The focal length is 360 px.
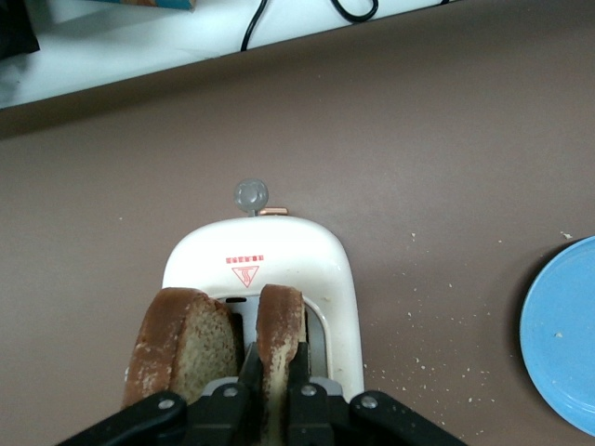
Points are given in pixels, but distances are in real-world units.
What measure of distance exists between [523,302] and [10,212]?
22.65 inches

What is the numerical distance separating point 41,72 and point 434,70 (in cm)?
45.8

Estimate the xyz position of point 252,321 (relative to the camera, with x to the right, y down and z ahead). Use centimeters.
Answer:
(-3.1, 6.0, 23.0)

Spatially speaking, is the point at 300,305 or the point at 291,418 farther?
the point at 300,305

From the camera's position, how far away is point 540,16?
0.380m

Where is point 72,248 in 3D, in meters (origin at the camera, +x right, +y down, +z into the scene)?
(-0.259, 0.024, 0.407)

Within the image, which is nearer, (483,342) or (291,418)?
(291,418)

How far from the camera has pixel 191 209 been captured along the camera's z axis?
1.307ft

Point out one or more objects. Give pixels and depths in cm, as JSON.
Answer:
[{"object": "blue plate", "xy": [562, 334], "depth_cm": 35.4}]

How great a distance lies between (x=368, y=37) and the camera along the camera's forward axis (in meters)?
0.394

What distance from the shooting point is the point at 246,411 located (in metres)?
0.113

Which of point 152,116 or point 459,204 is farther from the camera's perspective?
point 152,116

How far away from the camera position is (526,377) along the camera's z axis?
14.25 inches

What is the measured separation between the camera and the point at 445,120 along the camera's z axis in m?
0.382

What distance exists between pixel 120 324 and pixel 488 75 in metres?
0.484

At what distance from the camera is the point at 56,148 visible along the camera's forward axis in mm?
415

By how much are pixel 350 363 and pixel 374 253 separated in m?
0.176

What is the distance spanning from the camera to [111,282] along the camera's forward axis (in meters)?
0.401
